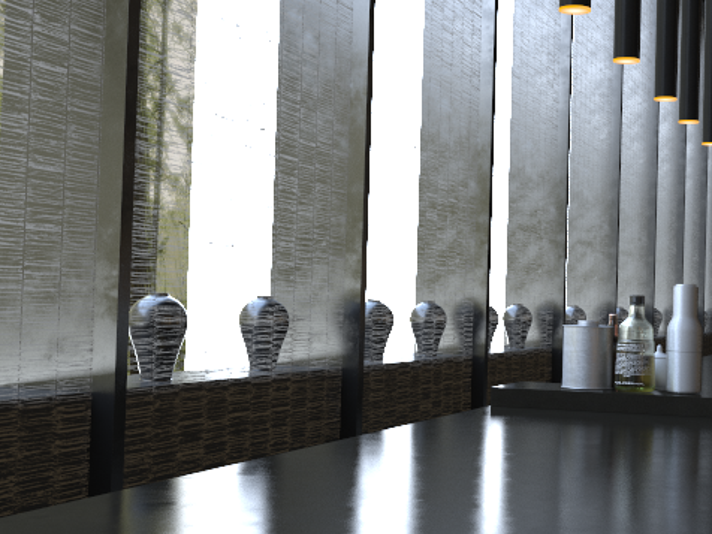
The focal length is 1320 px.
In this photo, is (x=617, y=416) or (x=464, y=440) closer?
(x=464, y=440)

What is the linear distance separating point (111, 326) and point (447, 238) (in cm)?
303

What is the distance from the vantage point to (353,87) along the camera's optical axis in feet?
15.1

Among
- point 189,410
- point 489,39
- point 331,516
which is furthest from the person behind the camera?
point 489,39

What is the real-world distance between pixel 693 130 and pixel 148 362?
9.65 meters

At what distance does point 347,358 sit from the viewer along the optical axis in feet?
15.0

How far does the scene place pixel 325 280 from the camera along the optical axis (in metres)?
4.43

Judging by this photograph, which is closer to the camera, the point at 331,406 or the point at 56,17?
the point at 56,17

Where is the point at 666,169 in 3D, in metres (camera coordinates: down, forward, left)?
(-0.82, 10.93, -2.60)

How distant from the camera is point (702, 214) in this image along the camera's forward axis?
12899 mm

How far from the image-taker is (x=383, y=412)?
4.97 meters

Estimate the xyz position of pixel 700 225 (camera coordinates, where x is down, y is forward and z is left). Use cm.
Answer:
(-42, 1290, -342)

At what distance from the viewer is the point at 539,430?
135 inches

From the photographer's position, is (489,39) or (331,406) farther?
(489,39)

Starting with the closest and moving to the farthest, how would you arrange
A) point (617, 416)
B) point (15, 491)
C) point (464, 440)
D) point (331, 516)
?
1. point (331, 516)
2. point (15, 491)
3. point (464, 440)
4. point (617, 416)

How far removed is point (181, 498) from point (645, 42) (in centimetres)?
869

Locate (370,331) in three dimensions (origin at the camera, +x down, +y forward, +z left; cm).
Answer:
(25, 507, -6)

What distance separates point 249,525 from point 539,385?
257 cm

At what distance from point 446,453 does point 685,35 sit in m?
1.64

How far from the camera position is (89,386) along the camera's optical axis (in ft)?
10.4

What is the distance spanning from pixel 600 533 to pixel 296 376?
2415 millimetres

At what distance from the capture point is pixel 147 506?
6.81ft

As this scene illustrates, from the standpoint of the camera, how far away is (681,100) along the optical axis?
3816 millimetres
